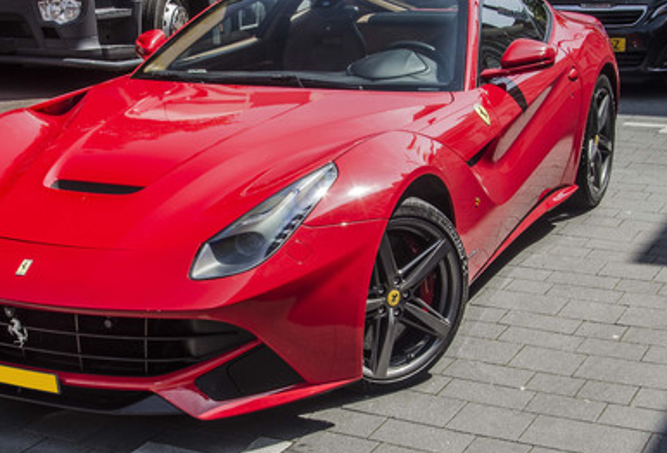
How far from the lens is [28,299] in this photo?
140 inches

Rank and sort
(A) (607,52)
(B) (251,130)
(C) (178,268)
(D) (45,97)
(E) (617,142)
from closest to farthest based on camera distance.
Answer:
(C) (178,268), (B) (251,130), (A) (607,52), (E) (617,142), (D) (45,97)

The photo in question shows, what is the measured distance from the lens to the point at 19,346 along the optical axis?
12.1 ft

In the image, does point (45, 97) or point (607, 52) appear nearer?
point (607, 52)

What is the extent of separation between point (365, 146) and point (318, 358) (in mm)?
836

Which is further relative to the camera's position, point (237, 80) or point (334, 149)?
point (237, 80)

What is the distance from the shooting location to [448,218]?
4570mm

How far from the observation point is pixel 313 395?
12.8 ft

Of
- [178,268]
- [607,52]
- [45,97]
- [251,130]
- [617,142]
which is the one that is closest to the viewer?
[178,268]

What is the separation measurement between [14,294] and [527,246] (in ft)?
10.7

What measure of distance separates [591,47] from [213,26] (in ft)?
7.68

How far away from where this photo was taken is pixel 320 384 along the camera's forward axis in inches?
151

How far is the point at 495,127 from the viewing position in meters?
4.97

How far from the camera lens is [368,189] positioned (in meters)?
3.98

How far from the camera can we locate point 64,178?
13.3ft

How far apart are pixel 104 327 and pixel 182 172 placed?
68cm

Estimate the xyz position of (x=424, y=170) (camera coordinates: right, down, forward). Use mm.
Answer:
(341, -212, 4302)

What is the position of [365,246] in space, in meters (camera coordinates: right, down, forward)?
(0.11, 0.07, 3.87)

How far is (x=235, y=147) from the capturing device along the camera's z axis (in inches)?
163

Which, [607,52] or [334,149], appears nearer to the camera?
[334,149]

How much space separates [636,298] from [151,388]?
8.57 ft

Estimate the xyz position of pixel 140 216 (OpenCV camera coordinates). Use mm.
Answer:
(-639, -32, 3752)

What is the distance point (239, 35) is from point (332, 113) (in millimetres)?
1113
